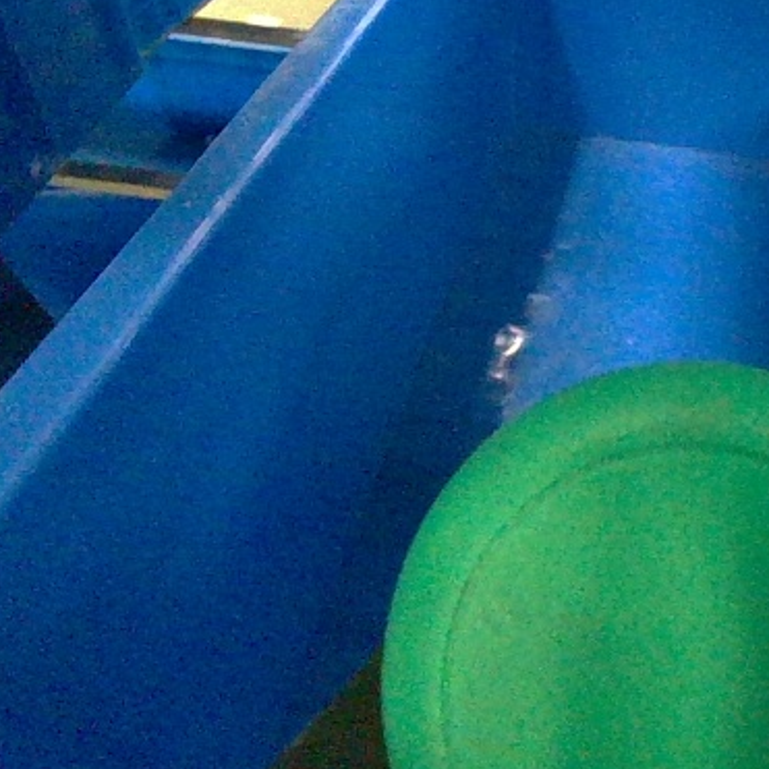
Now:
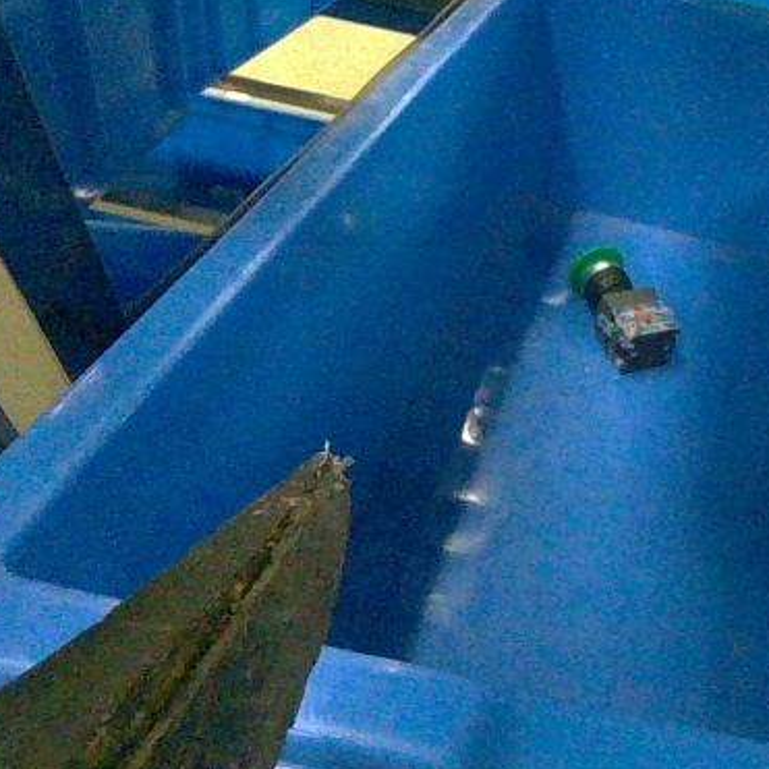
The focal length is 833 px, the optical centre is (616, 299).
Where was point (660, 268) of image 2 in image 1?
[680, 194]
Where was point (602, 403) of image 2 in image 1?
[624, 359]
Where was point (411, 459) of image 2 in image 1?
[418, 444]
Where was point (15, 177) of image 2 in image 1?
out of view
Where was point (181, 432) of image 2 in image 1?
[78, 515]
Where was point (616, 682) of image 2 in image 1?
hidden
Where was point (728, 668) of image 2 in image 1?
out of view
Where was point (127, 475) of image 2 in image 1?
out of view
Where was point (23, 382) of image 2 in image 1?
out of view
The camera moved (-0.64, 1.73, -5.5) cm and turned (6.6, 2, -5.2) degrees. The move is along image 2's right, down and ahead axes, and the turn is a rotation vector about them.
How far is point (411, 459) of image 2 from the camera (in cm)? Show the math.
In image 1: (418, 444)
Lens distortion: small
With the camera's turn undone = (418, 444) rotated by (-6.6, -2, 5.2) degrees = (364, 526)
Shift in y = 526 - 459 = 67 px
Pixels from centre = 526 - 299 = 227 px
Depth = (focal length * move down - pixels from centre * move ahead) / shift = (833 * 1.73 - 227 * (-5.5)) / 67 = (1441.09 - (-1248.5)) / 67 = 2689.59 / 67 = 40.1 cm
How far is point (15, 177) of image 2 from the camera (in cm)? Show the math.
In image 1: out of view, so can't triangulate
Estimated depth ≈ 25.9 cm
